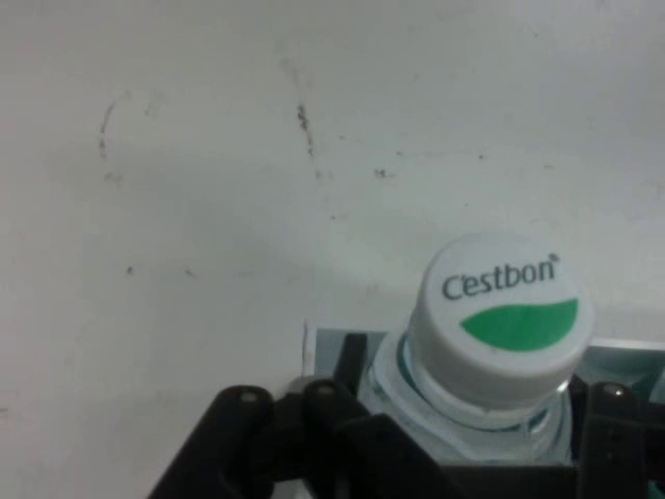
Prompt: distance camera the spot at pixel (301, 357)
No need to be exact. Don't use digits.
Response: Thirty-one centimetres.

Prompt: Pick the nearer of the spot at pixel (634, 335) and the spot at pixel (310, 20).
Response: The spot at pixel (634, 335).

Prompt: The spot at pixel (109, 394) — depth? No need to be exact. Don't use digits.
Response: Thirty centimetres.

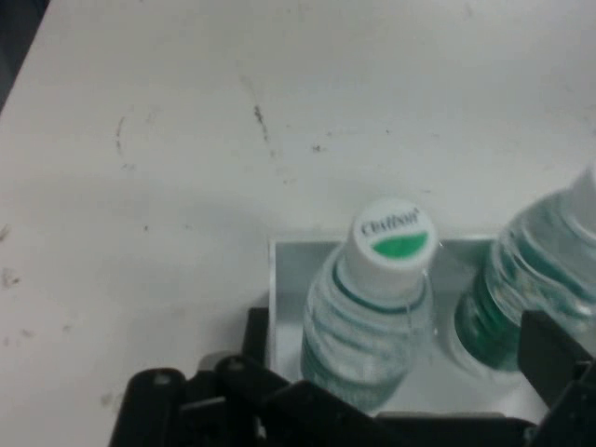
Prompt: distance camera the spot at pixel (59, 264)
No need to be exact. Don't use digits.
Response: Forty centimetres.

Prompt: Pick the nearer of the spot at pixel (298, 362) and the spot at pixel (200, 15).
Response: The spot at pixel (298, 362).

Prompt: The spot at pixel (185, 79) — depth? No need to be exact. Don't use digits.
Response: Forty-nine centimetres.

